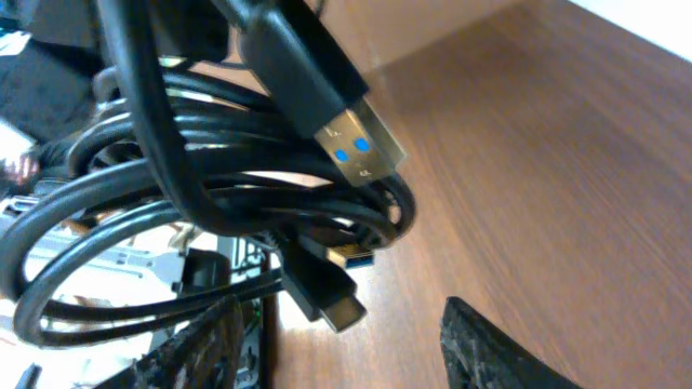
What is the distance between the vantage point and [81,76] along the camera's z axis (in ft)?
0.693

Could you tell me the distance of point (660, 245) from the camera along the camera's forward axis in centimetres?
39.8

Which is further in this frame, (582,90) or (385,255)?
(582,90)

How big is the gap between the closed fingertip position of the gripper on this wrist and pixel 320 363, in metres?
0.427

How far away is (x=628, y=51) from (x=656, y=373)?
1.719 ft

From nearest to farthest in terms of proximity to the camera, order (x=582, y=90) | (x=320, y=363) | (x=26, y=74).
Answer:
(x=26, y=74) → (x=320, y=363) → (x=582, y=90)

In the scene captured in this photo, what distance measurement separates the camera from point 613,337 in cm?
36.3

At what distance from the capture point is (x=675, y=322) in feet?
1.153

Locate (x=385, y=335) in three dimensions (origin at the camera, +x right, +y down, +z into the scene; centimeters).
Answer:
(5.6, 18.8, 46.1)

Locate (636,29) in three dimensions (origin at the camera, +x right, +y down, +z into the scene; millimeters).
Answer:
(511, -285, 607)

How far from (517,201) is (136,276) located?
1.658ft

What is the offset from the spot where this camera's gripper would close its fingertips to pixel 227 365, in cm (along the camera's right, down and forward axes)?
(-2.8, 0.7, -1.1)

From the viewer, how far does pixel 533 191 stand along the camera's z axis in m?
0.503

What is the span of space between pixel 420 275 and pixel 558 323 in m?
0.172

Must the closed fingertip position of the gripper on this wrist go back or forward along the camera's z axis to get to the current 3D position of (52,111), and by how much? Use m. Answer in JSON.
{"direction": "forward", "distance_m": 0.123}

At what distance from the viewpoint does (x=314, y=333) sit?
1.653 ft

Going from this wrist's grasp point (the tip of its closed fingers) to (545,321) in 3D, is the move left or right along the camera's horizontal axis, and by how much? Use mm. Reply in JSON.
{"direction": "right", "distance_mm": 230}

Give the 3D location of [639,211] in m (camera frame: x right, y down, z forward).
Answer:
(0.366, 0.023, 0.429)

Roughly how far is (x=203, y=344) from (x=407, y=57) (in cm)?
89.2

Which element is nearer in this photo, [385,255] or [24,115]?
[24,115]

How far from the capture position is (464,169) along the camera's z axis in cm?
58.0

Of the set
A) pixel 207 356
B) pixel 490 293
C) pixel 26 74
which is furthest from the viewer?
pixel 490 293

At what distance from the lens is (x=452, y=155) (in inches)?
23.96

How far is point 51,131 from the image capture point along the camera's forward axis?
0.733 feet

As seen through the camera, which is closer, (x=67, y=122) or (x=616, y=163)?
(x=67, y=122)

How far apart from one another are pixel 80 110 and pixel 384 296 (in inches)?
16.03

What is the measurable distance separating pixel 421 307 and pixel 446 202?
173 millimetres
